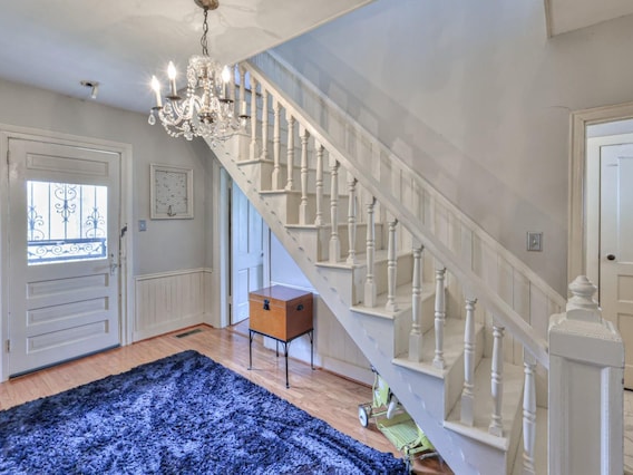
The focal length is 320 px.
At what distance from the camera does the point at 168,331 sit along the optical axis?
3803mm

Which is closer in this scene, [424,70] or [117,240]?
[424,70]

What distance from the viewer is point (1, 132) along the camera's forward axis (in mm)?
2675

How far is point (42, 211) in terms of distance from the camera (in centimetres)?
290

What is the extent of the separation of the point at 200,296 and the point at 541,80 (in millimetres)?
3963

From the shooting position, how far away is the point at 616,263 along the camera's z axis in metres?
2.34

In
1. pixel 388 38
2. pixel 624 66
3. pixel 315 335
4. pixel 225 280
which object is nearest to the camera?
pixel 624 66

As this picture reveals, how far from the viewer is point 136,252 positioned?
3508mm

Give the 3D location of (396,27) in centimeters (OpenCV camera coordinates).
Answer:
(62, -163, 248)

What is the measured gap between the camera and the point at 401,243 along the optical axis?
2593 millimetres

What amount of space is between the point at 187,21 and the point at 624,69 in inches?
94.5

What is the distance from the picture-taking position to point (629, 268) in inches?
90.2

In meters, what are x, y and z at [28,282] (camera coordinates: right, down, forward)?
(-2.54, 0.40, 2.84)

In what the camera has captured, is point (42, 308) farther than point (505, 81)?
Yes

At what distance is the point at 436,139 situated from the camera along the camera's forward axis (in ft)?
7.45

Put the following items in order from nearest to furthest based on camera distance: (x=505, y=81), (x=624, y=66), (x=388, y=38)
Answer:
(x=624, y=66), (x=505, y=81), (x=388, y=38)

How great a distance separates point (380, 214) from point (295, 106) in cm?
119

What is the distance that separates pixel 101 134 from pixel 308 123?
2.50 m

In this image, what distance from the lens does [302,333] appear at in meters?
2.86

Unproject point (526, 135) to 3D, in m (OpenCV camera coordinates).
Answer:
(1.28, -0.62, 1.94)

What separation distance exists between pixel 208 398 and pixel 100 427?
69cm

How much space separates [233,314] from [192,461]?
232 centimetres

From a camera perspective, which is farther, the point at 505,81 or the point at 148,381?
the point at 148,381
